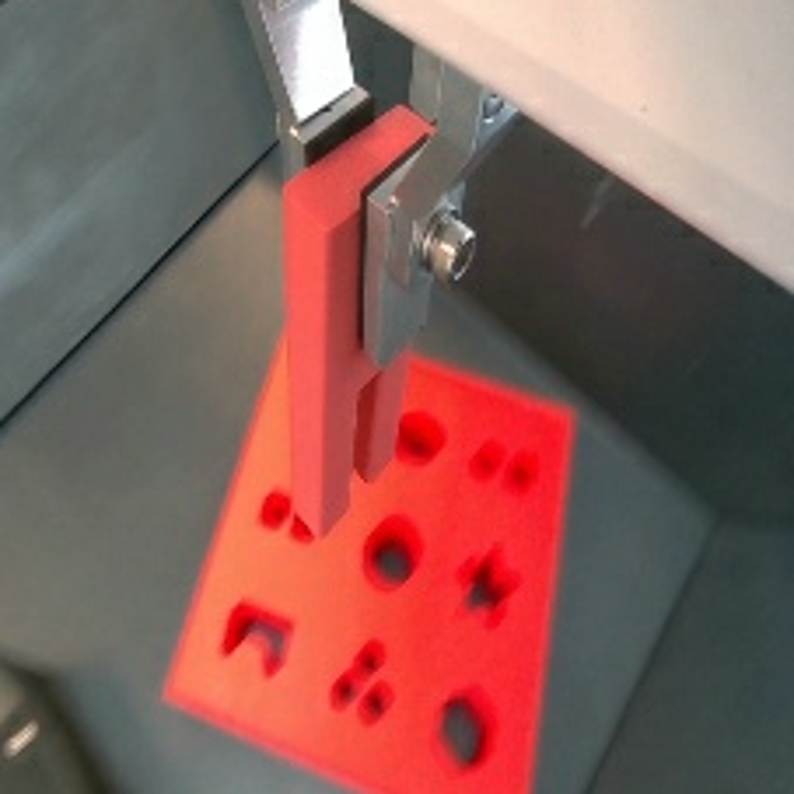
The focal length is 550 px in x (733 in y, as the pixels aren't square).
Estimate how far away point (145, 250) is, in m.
0.53
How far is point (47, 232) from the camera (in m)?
0.49
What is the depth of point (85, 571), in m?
0.44
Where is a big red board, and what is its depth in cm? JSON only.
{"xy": [397, 655], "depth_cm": 35.6}
